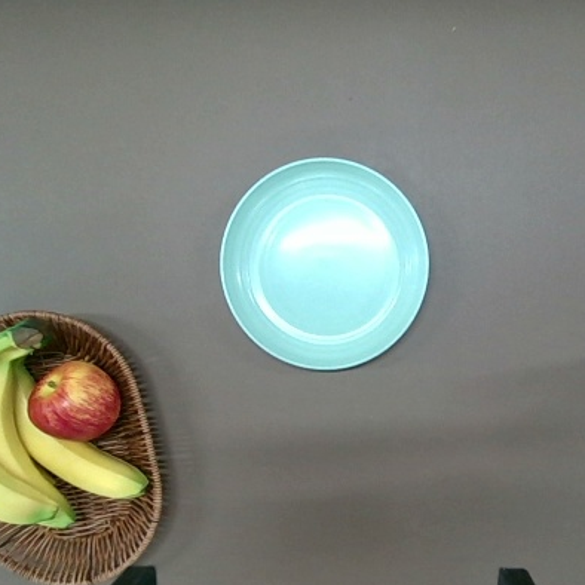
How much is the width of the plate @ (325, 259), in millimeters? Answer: Around 197 millimeters.
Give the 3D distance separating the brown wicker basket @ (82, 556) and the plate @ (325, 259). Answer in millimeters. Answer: Around 393 millimeters.
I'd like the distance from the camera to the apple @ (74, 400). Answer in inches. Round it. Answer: Around 20 inches.
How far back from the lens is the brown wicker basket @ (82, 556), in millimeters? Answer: Around 587 millimeters.
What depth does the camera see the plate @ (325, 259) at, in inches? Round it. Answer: Around 22 inches.
